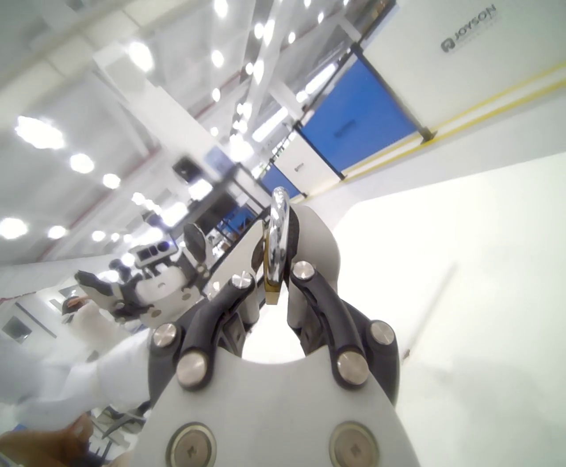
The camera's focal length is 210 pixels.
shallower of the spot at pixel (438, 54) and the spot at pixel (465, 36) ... the spot at pixel (465, 36)
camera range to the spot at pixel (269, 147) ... 638 centimeters
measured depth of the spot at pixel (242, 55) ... 451 centimeters
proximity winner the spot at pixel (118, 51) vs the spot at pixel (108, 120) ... the spot at pixel (118, 51)
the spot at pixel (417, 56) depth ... 164 centimeters
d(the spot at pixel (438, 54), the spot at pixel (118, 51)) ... 315 centimeters
